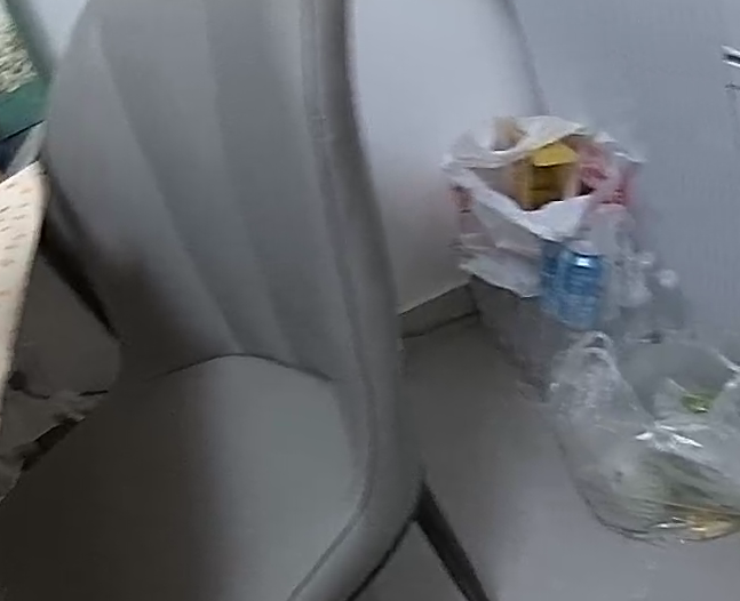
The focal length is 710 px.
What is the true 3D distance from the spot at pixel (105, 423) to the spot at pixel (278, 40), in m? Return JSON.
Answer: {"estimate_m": 0.513}
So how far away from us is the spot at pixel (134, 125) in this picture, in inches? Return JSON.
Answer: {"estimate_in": 27.7}
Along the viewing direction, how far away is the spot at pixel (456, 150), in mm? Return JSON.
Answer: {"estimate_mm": 1200}
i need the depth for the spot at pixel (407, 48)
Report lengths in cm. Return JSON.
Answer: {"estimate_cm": 112.6}
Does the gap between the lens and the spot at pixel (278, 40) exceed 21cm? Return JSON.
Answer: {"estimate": true}
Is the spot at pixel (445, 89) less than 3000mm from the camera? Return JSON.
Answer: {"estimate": true}
